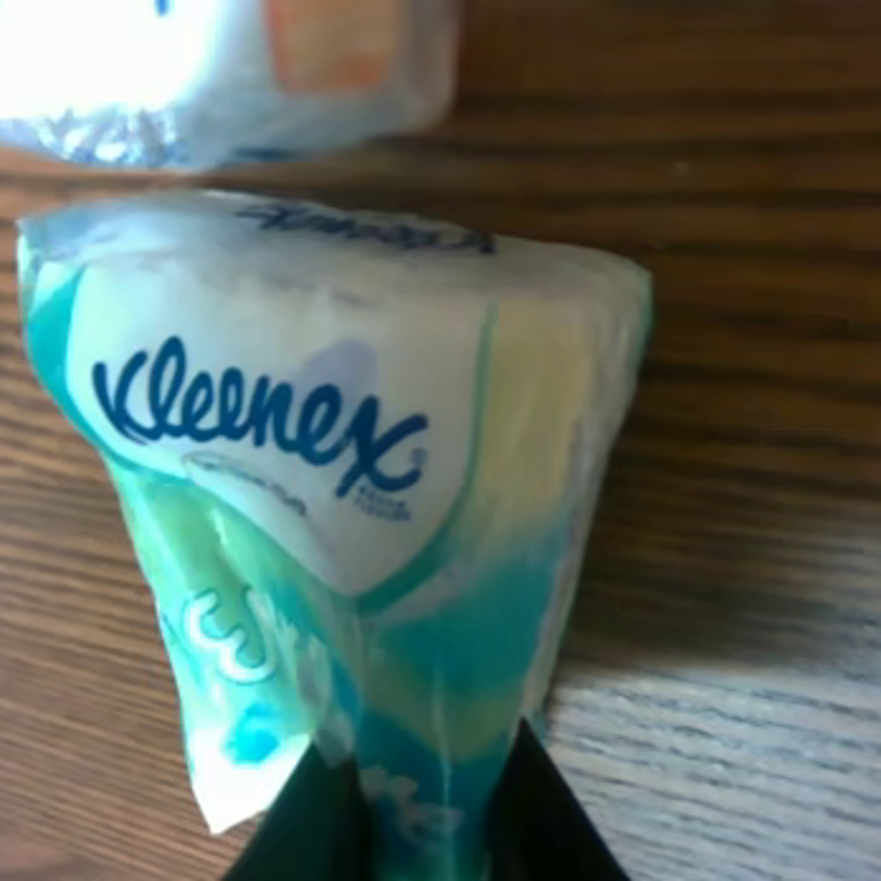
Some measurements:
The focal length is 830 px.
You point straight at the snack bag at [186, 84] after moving 0.7 inches left and 2.8 inches up.
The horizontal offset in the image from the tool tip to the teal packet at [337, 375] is 0.3 inches left.
